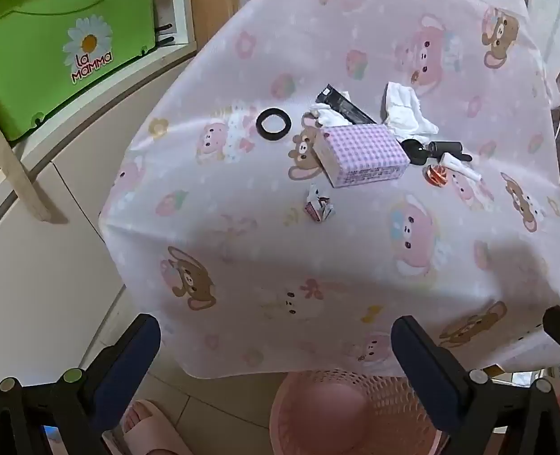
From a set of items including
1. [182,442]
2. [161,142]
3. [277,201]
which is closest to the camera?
[277,201]

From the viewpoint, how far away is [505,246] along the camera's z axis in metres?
0.192

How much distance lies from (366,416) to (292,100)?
1.778 feet

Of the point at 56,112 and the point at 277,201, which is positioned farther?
the point at 56,112

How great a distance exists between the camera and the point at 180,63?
508 millimetres

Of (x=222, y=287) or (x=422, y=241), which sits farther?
(x=222, y=287)

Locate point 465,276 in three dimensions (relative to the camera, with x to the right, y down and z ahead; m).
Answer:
(0.141, 0.036, 0.173)

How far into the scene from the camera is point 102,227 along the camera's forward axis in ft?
0.660

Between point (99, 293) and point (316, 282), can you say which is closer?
point (316, 282)

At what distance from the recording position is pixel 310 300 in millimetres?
208

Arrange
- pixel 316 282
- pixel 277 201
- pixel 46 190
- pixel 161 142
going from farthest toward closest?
pixel 46 190 → pixel 161 142 → pixel 277 201 → pixel 316 282

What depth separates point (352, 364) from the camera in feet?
0.959

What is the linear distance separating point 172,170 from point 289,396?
291 millimetres

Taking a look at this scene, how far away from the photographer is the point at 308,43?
0.225 metres

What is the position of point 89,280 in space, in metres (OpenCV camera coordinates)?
(-0.366, 0.099, 0.433)

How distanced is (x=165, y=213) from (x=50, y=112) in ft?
1.144

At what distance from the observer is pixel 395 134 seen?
26.3 centimetres

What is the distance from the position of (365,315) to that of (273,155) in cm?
16.4

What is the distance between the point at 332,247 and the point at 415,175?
0.421 feet

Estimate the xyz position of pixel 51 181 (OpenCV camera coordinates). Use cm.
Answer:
(-33.9, -7.2, 30.3)

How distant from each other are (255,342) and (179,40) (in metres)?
0.624

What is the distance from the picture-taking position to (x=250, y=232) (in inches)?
7.67

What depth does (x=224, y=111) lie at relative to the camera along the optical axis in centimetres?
27.5
